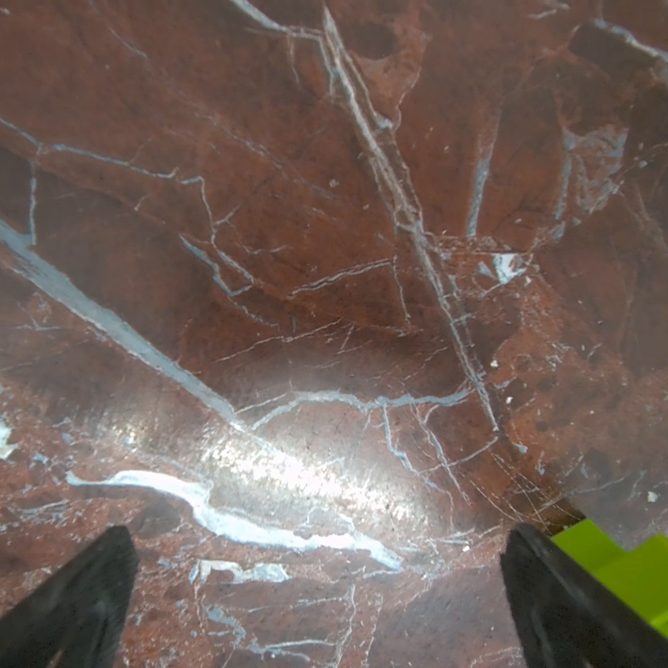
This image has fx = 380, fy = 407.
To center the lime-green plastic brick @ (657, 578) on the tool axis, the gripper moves 10.7 centimetres right and 3.1 centimetres down.
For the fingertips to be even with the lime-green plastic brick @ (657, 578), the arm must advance 1.2 centimetres.
